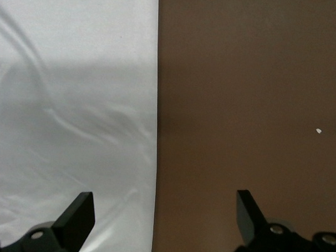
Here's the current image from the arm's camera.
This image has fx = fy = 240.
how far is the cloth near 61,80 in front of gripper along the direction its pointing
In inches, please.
10.9

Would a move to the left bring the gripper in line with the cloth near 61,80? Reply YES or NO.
YES

